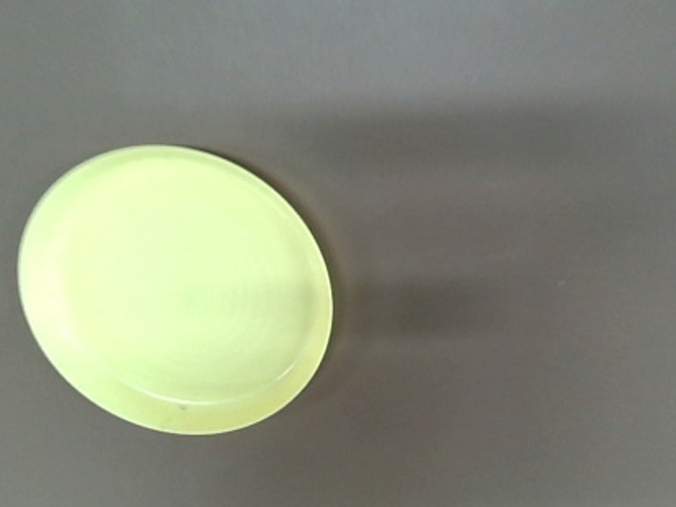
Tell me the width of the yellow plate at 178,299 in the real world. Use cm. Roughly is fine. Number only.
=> 19
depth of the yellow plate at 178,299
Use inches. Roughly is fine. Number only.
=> 16
